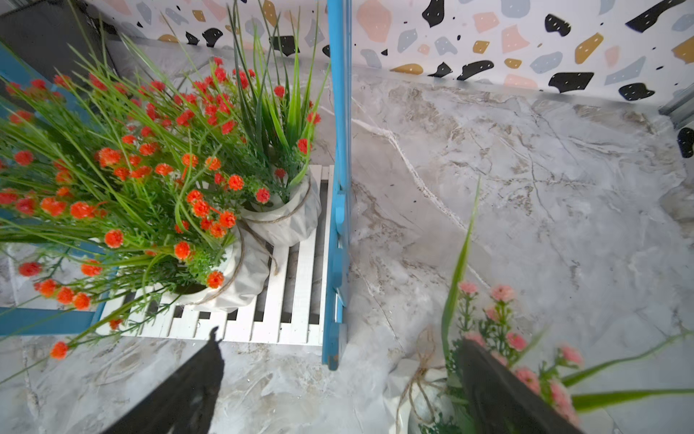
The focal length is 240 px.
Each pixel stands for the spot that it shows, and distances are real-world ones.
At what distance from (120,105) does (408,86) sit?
0.388m

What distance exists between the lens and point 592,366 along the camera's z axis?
0.845 ft

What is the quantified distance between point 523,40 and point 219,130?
458mm

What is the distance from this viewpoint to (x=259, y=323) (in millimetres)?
280

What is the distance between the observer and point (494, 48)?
0.389 meters

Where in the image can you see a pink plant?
(423, 394)

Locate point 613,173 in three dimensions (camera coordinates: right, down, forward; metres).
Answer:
(0.381, -0.055, 0.340)

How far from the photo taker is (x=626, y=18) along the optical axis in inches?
12.71

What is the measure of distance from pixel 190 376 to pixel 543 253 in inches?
14.78

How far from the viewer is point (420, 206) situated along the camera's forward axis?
334 mm

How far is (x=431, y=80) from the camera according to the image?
429 millimetres

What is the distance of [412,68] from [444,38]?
0.065 m

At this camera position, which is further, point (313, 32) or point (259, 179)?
point (313, 32)

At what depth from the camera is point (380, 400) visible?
0.255 metres

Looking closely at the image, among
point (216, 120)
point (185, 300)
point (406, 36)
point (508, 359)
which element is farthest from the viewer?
point (406, 36)

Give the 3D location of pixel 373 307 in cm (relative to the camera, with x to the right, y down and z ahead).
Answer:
(3.8, 10.1, 28.8)

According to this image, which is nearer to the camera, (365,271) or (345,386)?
(345,386)

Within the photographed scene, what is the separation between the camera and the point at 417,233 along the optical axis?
32.0 centimetres
